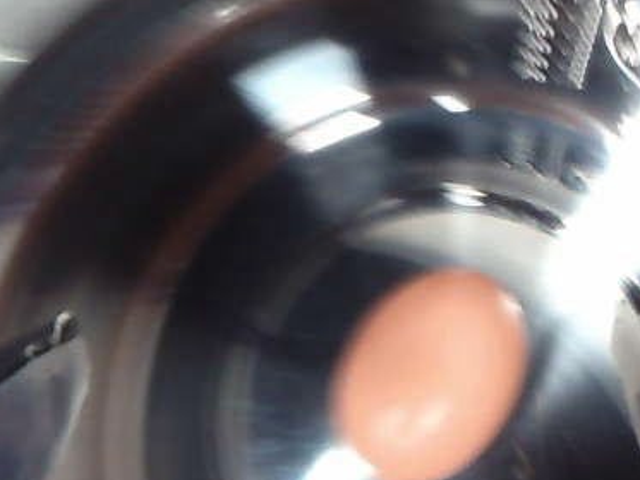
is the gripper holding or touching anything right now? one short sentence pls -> No, nothing appears to be held or touched by the gripper.
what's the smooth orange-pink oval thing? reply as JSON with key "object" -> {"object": "egg"}
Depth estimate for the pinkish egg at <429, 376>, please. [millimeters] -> 188mm.
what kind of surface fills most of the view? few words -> shiny, reflective curved metal, like a bowl or pot
